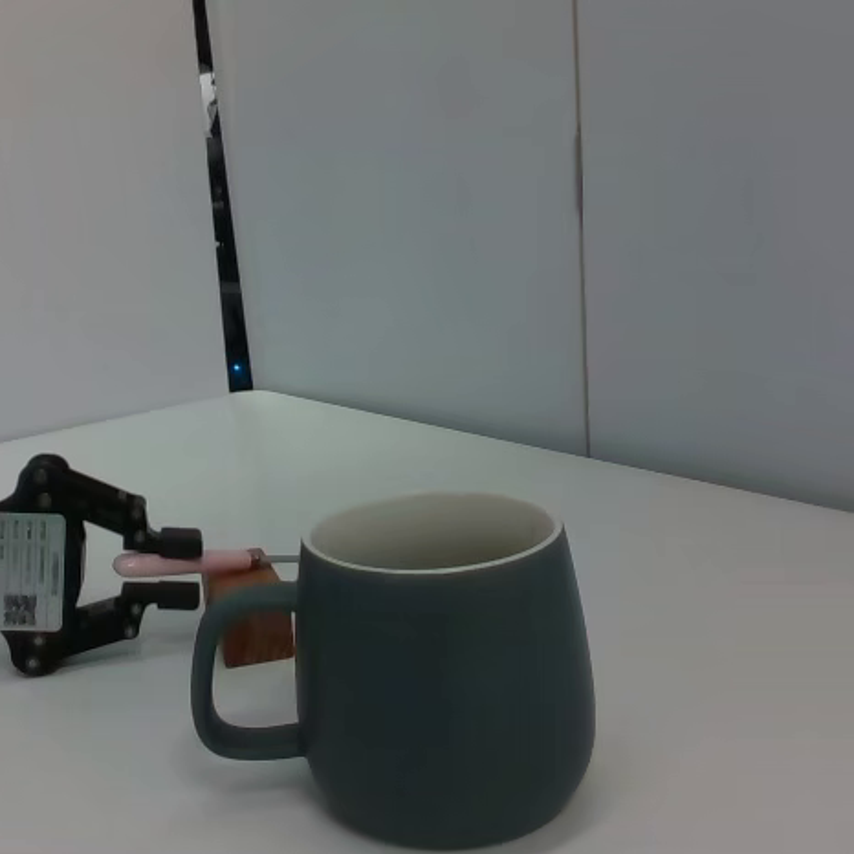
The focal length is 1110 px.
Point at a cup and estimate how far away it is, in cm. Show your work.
Pixel: (444, 732)
Edge pixels: (193, 671), (591, 671)
Size in the image = 591 − 193 = 398 px
Physical size ≈ 12.1 cm
Distance from the camera = focal length × physical size ÷ size in the image = 1110 × 12.1 ÷ 398 = 33.7 cm
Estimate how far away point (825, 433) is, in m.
0.58
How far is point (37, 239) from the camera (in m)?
0.91
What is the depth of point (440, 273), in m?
0.80
